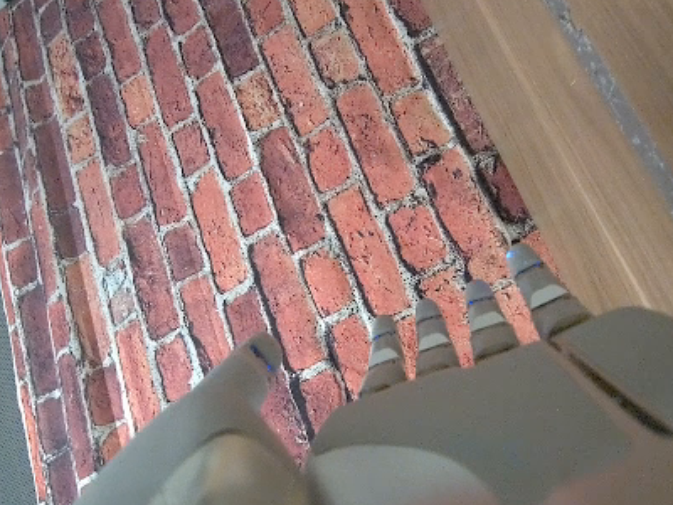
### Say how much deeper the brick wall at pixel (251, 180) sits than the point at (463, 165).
approximately 10.4 cm

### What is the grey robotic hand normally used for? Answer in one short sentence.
It is normally used for gripping and handling objects.

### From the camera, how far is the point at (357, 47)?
approximately 59.6 cm

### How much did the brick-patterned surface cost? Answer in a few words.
The photo can't show that.

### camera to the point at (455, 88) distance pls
approximately 53.5 cm

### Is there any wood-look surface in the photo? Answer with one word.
Yes

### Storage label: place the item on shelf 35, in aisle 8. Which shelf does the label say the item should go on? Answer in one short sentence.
The label says it should go on shelf 35.

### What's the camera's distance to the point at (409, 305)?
approximately 49.7 cm

